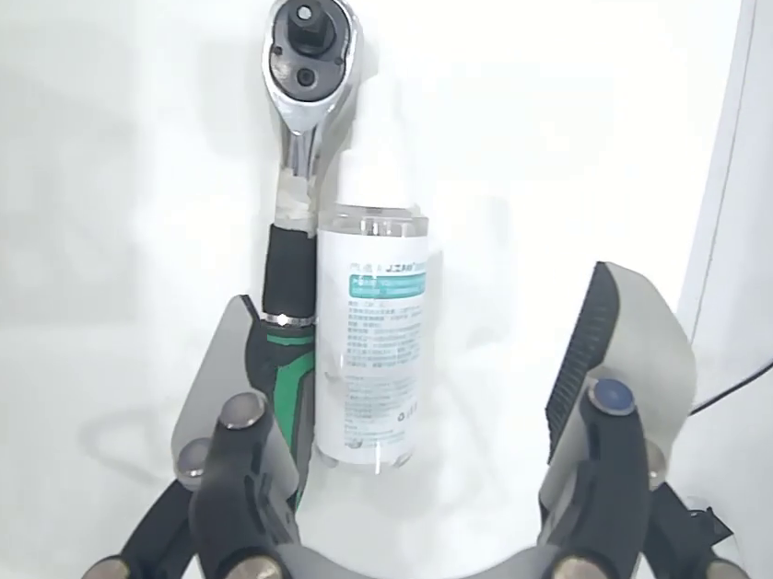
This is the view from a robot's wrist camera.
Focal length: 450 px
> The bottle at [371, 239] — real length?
Estimated 149 millimetres.
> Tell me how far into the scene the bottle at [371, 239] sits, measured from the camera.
Approximately 151 millimetres.
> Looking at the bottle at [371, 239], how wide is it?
It measures about 38 millimetres.
